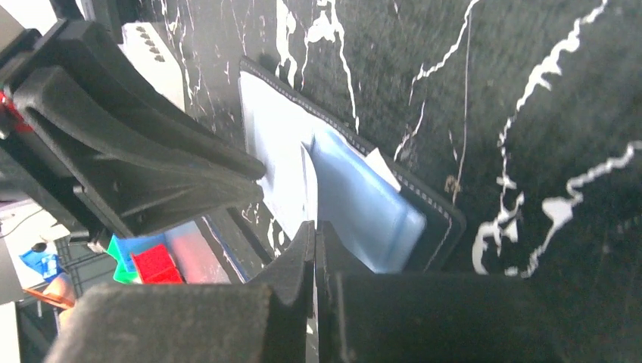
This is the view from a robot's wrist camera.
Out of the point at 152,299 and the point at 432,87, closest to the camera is the point at 152,299.
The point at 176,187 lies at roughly nineteen centimetres from the camera.
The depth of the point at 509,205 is ten centimetres.
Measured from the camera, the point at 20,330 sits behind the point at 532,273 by two hundred forty centimetres.
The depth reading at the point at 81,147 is fifteen centimetres.
